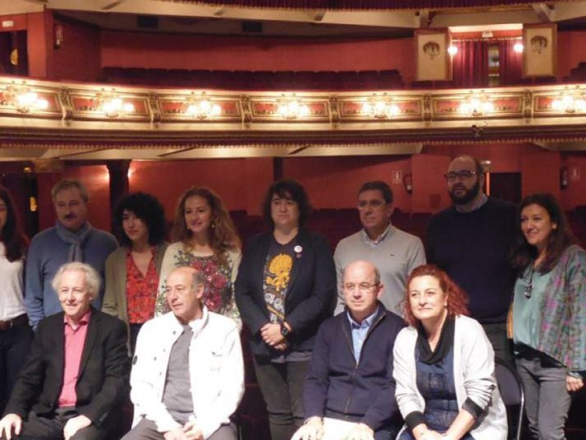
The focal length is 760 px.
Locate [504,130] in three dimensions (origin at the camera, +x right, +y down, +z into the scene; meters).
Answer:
(3.56, -1.52, 12.68)

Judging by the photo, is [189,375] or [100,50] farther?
[100,50]

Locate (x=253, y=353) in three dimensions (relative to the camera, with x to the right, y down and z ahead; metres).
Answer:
(-0.17, 0.57, 3.20)

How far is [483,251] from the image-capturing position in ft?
10.3

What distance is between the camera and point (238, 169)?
15.4 metres

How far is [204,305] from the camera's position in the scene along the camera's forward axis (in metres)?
3.06

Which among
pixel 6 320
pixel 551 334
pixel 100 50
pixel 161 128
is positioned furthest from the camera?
pixel 100 50

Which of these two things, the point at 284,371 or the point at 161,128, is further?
the point at 161,128

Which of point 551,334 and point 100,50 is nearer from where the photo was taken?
point 551,334

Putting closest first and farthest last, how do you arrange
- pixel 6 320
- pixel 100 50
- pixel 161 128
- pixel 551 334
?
1. pixel 551 334
2. pixel 6 320
3. pixel 161 128
4. pixel 100 50

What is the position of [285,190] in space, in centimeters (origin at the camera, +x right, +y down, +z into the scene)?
(-3, -13, 326)

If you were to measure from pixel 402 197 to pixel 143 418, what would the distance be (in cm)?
1246

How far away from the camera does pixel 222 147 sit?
522 inches

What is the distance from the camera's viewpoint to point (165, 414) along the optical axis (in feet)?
9.41

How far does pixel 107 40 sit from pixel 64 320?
39.9 ft

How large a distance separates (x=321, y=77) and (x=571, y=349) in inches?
476

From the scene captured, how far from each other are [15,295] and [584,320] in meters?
2.48

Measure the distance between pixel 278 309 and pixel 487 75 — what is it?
12.6 meters

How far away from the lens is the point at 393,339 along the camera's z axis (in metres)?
2.84

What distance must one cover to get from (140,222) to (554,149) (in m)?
12.1

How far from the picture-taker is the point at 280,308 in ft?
10.5

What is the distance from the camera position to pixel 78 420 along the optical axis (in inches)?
113

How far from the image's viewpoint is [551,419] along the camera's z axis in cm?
276
